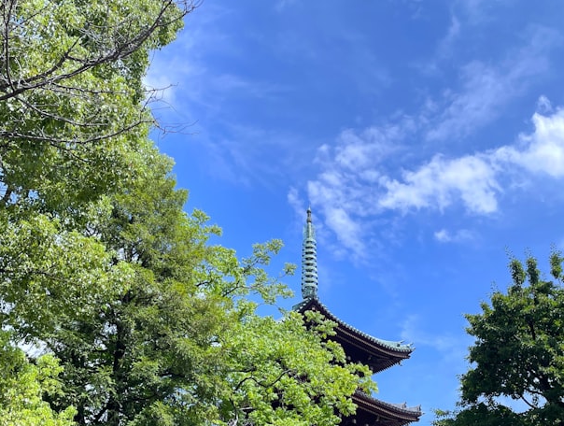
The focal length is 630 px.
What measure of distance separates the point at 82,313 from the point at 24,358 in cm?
83

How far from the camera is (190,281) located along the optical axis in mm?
11052

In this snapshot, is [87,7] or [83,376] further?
[83,376]

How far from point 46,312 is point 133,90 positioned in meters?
2.66

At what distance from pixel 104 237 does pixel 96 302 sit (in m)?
2.56

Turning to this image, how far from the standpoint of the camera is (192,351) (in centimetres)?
987

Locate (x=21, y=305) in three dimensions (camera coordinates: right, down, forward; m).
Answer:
(-2.64, 0.95, 6.56)

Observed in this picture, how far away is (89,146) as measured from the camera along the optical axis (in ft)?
20.9

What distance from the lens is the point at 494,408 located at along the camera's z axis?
1631 cm

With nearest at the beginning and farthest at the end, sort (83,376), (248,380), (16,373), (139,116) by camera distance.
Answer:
(139,116) → (16,373) → (83,376) → (248,380)

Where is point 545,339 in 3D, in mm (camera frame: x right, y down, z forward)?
(6931, 3320, 15899)

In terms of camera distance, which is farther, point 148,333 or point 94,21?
point 148,333

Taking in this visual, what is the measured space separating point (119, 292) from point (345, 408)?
21.0 ft

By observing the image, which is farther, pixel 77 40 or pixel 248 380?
pixel 248 380

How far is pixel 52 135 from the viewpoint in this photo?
5885 mm

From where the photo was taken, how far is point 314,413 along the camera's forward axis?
1185cm

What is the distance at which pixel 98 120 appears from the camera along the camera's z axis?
6.07 metres

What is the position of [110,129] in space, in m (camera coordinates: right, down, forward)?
(-1.58, -0.76, 6.08)

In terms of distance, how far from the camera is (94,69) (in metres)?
6.94

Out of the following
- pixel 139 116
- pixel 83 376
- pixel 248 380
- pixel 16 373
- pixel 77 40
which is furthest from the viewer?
pixel 248 380

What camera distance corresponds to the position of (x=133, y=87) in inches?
337

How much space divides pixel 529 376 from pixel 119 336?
37.2 ft

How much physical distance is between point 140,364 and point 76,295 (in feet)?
11.0
